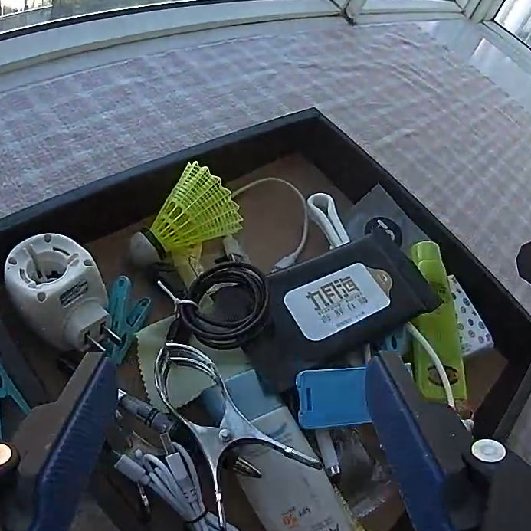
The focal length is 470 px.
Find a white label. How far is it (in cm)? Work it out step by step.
Pixel: (346, 304)
Opposite edges: (324, 276), (350, 327)
Apparent size = √((350 - 324)² + (327 - 276)²) = 57 px
Actual size ≈ 4.0 cm
Depth = focal length · actual size / apparent size = 470 · 4.0 / 57 = 33.0 cm
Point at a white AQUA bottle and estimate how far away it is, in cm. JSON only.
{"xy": [313, 518], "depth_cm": 22.9}
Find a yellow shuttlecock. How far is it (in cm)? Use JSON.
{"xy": [193, 208], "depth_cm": 32.5}
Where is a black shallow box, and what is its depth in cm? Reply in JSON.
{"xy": [129, 190], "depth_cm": 32.8}
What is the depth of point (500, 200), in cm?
56.4
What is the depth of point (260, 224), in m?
0.397
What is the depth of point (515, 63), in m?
1.093
